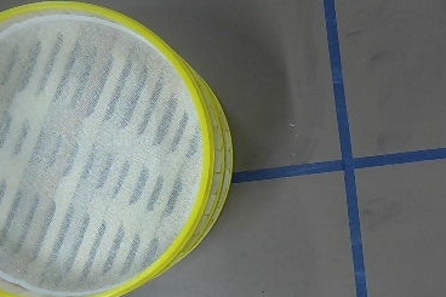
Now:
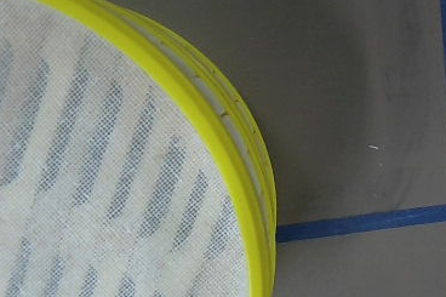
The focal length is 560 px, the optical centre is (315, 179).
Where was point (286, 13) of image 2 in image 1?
[241, 48]
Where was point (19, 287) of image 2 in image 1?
[89, 170]
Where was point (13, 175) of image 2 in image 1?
[92, 111]
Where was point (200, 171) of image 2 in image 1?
[185, 110]
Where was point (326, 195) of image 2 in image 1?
[264, 153]
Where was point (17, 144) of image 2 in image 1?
[95, 96]
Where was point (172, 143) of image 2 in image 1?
[171, 96]
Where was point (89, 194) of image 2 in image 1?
[128, 121]
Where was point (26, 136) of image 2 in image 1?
[99, 92]
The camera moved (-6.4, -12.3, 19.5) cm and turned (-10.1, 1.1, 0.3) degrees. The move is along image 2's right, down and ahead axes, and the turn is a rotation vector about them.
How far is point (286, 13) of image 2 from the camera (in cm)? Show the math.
Match in image 1: (241, 48)
Lens distortion: small
Corrected for the turn = (241, 48) rotated by (10.1, -1.1, -0.3) degrees = (224, -62)
Parallax in y = -62 - 13 = -75 px
Pixels from centre = -62 - 179 = -241 px
Depth = (focal length × move down - pixels from centre × move ahead) / parallax = (560 × (-12.3) - (-241) × 19.5) / (-75) = (-6888 - (-4699.5)) / (-75) = -2188.5 / (-75) = 29.2 cm
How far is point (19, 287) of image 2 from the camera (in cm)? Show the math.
Match in image 1: (89, 170)
Lens distortion: small
Corrected for the turn = (89, 170) rotated by (10.1, -1.1, -0.3) degrees = (72, 71)
Parallax in y = 71 - 287 = -216 px
Pixels from centre = 71 - 179 = -108 px
Depth = (focal length × move down - pixels from centre × move ahead) / parallax = (560 × (-12.3) - (-108) × 19.5) / (-216) = (-6888 - (-2106)) / (-216) = -4782 / (-216) = 22.1 cm
